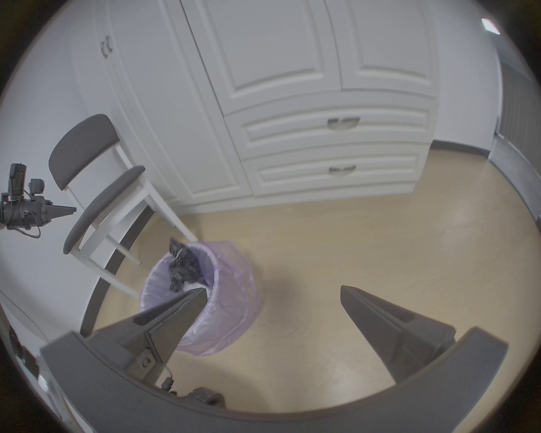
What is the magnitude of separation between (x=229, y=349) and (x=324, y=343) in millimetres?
274

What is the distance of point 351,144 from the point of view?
0.45 metres

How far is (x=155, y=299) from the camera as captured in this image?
0.910ft

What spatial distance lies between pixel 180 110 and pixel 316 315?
2.716 ft

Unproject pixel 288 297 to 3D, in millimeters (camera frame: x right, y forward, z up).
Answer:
(57, 417, -250)

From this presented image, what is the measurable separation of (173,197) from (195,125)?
48.1cm

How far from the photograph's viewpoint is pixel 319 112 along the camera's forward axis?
1.294 ft

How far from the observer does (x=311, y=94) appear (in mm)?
357

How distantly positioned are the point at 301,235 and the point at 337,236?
0.14m

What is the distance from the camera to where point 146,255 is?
71.8 centimetres

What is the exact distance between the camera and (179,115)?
433 millimetres

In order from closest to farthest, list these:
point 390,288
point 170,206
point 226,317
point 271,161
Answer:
point 226,317 → point 390,288 → point 271,161 → point 170,206

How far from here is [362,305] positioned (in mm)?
66

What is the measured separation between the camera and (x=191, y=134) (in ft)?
1.61

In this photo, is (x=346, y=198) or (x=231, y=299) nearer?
(x=231, y=299)

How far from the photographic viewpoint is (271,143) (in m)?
0.50

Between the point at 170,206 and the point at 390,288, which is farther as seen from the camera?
the point at 170,206

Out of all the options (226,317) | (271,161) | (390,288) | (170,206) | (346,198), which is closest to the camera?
(226,317)

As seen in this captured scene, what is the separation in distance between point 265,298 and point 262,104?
24.58 inches

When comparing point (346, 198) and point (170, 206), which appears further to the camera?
point (170, 206)

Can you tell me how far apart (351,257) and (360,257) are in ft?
0.10

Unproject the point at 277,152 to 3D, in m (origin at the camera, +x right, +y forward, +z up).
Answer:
(0.029, 0.521, 0.240)

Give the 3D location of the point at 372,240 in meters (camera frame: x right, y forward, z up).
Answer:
(0.374, 0.467, -0.087)
